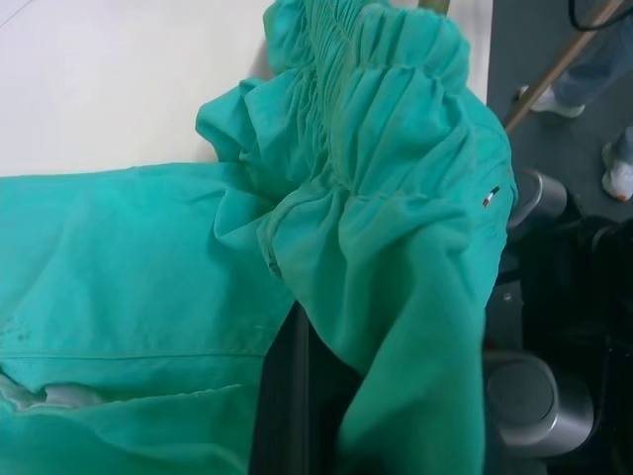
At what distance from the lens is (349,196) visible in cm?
7.1

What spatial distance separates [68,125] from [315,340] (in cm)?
26.1

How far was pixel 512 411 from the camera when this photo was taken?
335mm

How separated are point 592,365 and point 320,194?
14.65 inches

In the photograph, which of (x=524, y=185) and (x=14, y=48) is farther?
(x=524, y=185)

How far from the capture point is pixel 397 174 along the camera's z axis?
6.8 centimetres

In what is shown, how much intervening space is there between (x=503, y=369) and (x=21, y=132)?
42.6cm

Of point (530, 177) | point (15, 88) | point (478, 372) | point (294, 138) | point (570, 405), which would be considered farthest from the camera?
point (530, 177)

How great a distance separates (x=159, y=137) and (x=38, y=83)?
9.7cm

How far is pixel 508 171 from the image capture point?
0.094 metres

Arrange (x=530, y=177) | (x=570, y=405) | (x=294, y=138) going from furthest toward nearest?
(x=530, y=177) → (x=570, y=405) → (x=294, y=138)

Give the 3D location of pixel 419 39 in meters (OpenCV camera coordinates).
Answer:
(0.019, -0.038, 0.073)

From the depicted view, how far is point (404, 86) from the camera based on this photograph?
0.072 meters

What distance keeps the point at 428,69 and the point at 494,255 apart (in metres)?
0.038

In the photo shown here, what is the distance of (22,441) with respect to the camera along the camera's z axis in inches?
5.09

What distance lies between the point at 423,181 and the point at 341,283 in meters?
0.022

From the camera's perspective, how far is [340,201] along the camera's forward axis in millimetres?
72

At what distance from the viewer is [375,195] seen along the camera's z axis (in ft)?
0.221

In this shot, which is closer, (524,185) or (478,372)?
(478,372)

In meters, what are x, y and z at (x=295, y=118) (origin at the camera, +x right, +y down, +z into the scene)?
(-0.008, -0.040, 0.129)

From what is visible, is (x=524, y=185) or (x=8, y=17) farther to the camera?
(x=524, y=185)

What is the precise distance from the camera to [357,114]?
0.073 m

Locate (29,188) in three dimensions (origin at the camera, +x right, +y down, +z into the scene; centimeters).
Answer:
(-15.8, -2.8, 21.0)
